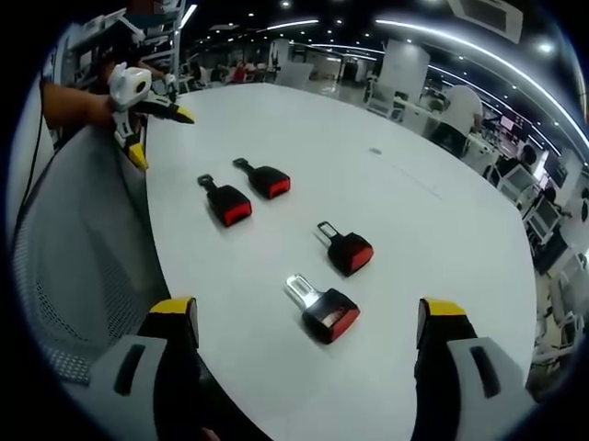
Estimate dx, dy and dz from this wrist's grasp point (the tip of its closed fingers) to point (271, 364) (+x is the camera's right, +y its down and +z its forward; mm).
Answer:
(-34, 93, 42)

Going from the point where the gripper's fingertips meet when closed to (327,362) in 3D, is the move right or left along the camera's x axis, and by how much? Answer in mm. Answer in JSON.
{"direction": "right", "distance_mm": 27}

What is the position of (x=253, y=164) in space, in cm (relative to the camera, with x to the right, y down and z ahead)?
(-10.9, -13.3, 44.5)

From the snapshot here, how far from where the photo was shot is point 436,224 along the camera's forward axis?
0.401m

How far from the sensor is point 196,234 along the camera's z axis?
0.279 meters

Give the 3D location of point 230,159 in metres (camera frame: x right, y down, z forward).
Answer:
(-0.171, -0.152, 0.449)

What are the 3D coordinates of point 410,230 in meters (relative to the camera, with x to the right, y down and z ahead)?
(0.236, 0.020, 0.365)

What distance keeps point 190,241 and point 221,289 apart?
0.329 feet

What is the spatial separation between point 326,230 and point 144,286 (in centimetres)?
30.1

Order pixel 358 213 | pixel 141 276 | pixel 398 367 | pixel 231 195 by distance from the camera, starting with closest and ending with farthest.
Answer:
pixel 398 367, pixel 141 276, pixel 231 195, pixel 358 213

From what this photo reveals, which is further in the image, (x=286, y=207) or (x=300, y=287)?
(x=286, y=207)

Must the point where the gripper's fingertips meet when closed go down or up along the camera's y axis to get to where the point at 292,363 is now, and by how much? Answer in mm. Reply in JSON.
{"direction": "down", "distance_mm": 94}

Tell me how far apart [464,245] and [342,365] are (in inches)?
16.68

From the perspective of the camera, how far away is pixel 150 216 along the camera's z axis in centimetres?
28.6

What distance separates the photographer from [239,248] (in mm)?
275

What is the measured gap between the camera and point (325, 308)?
0.200 meters

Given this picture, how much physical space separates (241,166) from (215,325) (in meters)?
0.336

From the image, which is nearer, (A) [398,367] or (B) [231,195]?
(A) [398,367]

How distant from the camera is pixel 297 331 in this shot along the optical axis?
0.657 feet

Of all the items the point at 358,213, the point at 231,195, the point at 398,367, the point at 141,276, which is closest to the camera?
the point at 398,367

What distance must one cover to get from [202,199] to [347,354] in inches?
13.62

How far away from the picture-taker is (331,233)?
316mm

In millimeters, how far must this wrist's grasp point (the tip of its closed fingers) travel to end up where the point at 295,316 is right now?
103

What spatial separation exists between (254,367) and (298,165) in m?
0.431

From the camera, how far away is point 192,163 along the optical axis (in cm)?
42.1

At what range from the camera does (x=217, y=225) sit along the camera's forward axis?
0.300m

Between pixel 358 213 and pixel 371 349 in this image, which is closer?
pixel 371 349
